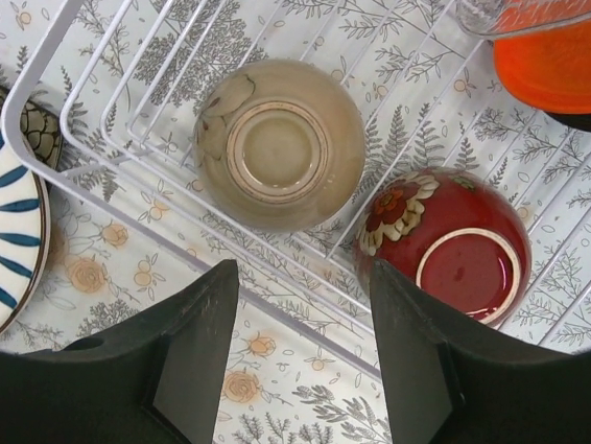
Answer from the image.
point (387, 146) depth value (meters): 0.296
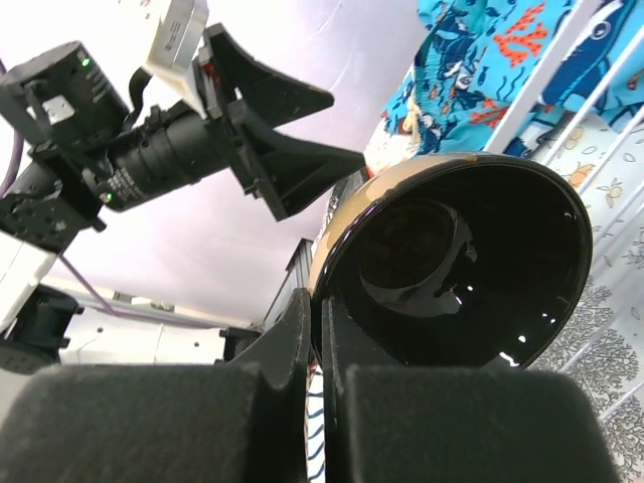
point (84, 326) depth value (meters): 0.484
